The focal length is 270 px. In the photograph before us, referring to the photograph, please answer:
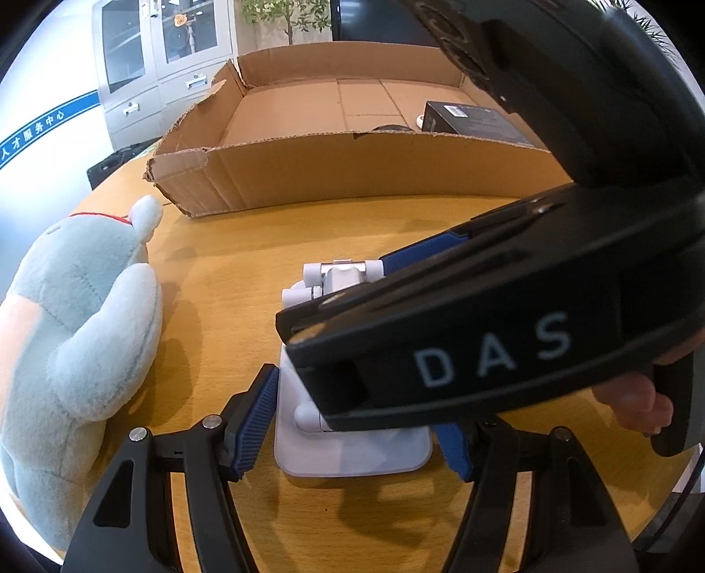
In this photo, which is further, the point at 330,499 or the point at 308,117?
the point at 308,117

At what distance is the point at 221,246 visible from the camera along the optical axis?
19.2cm

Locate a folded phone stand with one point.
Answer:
(352, 449)

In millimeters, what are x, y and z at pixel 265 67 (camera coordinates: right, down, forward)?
(-148, -407, 347)

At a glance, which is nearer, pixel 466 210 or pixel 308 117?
pixel 466 210

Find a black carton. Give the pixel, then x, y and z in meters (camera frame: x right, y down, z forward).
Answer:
(471, 117), at (0.132, -0.187, 0.223)

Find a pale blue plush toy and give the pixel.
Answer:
(74, 335)

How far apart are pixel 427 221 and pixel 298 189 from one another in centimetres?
10.7

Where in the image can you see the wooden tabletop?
(246, 273)

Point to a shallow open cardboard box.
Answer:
(352, 167)

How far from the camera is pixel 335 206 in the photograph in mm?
218

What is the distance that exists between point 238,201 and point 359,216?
10.5 centimetres

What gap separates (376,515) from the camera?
9.7 cm

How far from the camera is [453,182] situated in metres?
0.215

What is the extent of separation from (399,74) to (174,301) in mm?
512

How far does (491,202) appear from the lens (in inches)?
8.93

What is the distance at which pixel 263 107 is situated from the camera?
33.3 centimetres

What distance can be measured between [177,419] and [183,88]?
1311mm

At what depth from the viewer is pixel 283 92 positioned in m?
0.362

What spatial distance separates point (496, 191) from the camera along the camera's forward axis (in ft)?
0.734

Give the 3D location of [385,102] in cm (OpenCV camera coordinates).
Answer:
(5.7, -28.2, 32.8)
